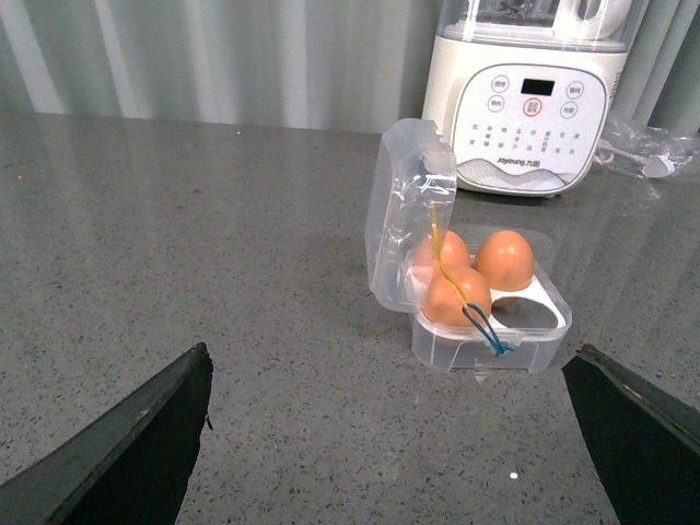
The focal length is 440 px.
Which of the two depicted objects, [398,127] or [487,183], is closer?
[398,127]

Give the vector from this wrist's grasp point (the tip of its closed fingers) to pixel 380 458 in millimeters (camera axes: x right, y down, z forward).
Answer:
(7, 76, 121)

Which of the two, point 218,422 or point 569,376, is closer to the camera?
point 569,376

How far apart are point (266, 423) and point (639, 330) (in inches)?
11.13

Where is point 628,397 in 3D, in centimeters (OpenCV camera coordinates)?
(5.2, 2.4, 8.1)

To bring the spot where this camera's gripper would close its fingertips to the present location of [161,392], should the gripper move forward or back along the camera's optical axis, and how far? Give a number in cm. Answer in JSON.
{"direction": "back", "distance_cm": 2.1}

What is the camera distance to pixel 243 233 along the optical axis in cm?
41.9

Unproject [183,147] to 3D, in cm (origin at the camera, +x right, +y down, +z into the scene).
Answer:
(-24.3, -17.9, 63.6)

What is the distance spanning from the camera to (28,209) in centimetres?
43.9

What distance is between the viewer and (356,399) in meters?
0.254

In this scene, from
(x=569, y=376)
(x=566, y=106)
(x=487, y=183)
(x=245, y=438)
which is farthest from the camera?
(x=487, y=183)

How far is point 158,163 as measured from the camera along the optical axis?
0.571 metres

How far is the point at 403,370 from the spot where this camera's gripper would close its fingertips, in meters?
0.181

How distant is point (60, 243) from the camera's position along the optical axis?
1.270 ft

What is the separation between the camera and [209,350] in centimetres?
28.2

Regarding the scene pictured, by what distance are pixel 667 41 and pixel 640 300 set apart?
52.0 cm

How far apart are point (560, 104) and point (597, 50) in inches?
2.44

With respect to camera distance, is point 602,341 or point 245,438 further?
point 602,341

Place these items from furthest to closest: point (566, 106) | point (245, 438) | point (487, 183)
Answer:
1. point (487, 183)
2. point (566, 106)
3. point (245, 438)

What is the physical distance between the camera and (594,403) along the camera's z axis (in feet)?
0.297

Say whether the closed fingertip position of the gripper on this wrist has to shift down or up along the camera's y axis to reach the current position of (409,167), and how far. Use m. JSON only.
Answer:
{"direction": "up", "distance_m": 0.073}

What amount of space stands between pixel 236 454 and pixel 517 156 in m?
0.412

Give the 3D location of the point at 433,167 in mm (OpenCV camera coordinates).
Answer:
(43, -51, 222)

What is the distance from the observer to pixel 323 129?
74.9 cm

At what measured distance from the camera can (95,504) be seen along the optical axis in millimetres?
62

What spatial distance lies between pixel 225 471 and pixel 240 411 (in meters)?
0.036

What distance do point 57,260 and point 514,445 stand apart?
37.2cm
